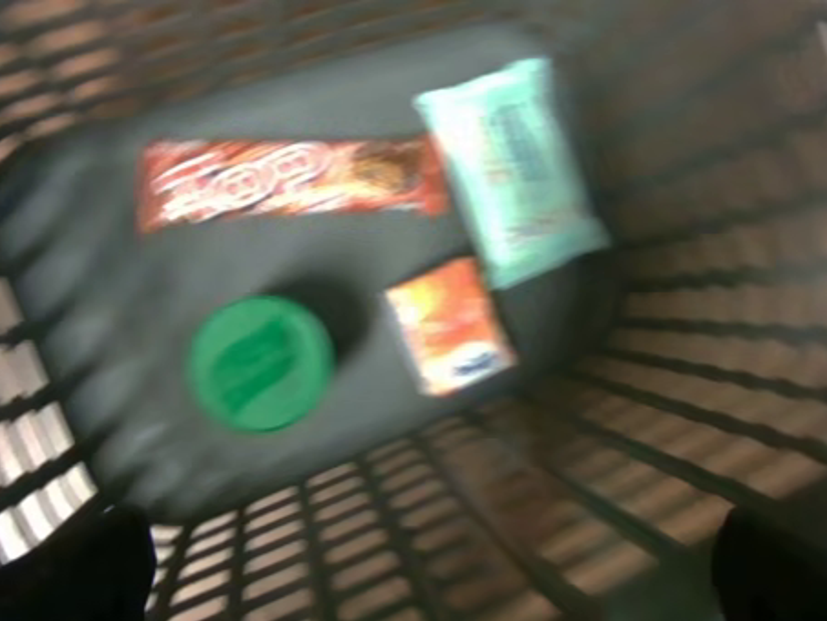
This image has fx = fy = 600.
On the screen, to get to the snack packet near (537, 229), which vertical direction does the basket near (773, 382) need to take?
Up
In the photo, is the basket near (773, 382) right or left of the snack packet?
Right
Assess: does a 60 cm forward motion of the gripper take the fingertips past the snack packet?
Yep
